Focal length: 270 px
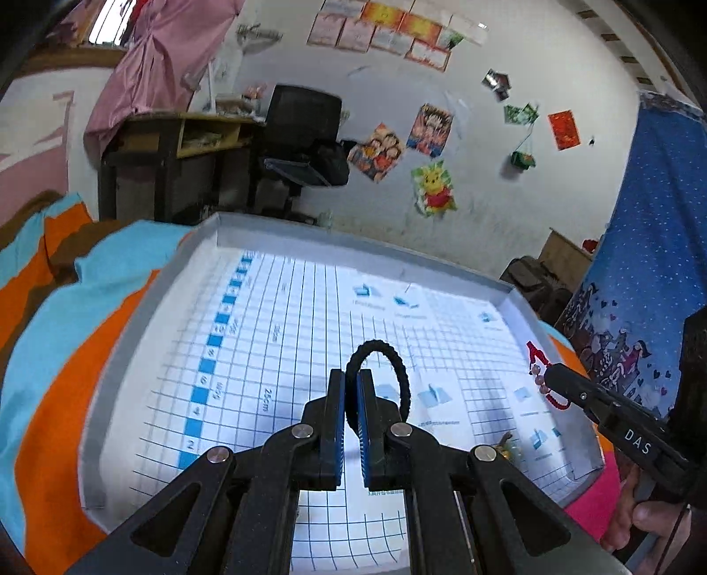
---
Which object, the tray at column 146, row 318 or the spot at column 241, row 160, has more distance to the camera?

the spot at column 241, row 160

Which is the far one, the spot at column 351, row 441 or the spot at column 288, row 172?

the spot at column 288, row 172

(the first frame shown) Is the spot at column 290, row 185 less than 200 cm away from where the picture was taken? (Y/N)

Y

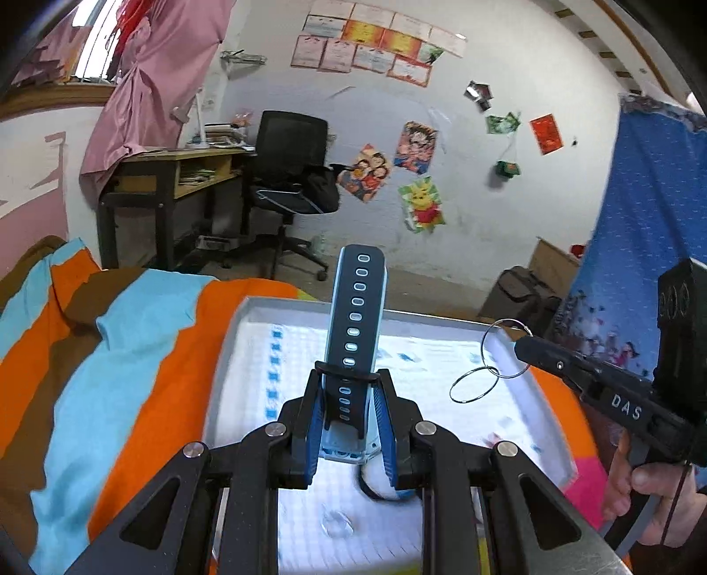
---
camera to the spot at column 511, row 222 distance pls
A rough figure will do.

189 cm

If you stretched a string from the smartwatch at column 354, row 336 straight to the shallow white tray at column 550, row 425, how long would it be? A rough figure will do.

30 cm

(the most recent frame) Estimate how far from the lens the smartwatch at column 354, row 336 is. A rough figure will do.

10 cm

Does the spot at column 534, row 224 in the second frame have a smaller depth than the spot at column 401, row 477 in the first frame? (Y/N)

N

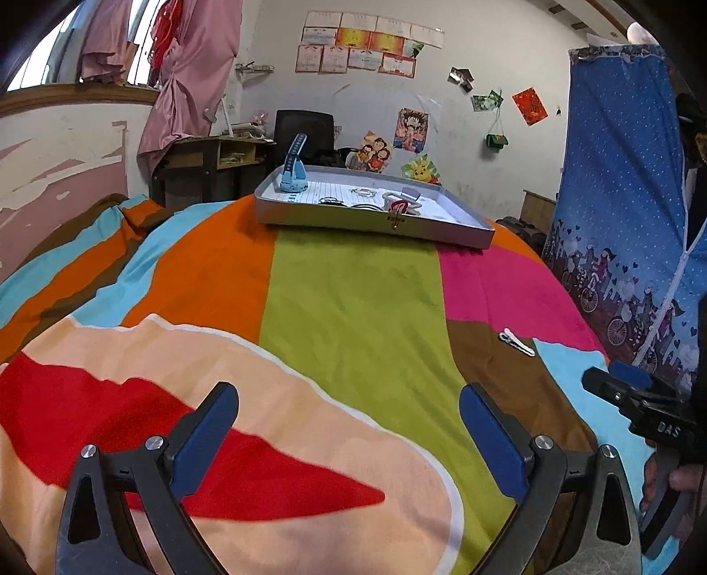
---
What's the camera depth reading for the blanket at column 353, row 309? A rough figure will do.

31 cm

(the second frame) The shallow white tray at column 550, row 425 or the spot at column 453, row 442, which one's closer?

the spot at column 453, row 442

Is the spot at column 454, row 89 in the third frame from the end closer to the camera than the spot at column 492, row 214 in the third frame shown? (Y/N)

Y

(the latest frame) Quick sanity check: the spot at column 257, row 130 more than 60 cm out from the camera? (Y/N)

Y

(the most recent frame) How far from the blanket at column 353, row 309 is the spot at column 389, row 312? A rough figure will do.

4 cm

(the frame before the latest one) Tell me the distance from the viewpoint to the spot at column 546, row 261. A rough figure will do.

119 cm

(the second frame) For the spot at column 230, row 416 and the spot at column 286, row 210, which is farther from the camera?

the spot at column 286, row 210

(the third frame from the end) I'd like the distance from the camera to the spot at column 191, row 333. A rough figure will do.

15 cm

